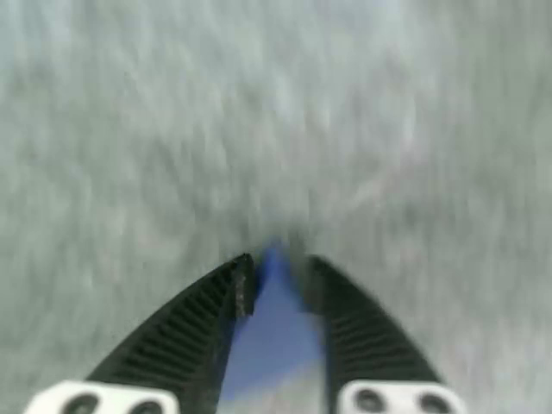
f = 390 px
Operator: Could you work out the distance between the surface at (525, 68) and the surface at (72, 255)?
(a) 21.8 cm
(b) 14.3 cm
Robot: (b)
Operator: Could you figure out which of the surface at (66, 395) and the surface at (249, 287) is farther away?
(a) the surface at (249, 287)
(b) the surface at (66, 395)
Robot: (a)
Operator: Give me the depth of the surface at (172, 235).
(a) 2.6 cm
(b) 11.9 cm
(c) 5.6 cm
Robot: (b)
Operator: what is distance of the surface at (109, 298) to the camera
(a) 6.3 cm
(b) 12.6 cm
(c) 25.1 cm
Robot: (b)
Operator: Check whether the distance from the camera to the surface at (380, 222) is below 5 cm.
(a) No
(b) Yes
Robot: (a)
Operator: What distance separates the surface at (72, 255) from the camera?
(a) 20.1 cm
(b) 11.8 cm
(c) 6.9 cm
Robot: (b)
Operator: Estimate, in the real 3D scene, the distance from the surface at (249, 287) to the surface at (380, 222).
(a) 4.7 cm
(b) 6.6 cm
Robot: (a)
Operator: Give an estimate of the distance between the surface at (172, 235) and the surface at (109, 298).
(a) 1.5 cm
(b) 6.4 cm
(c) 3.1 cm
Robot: (c)
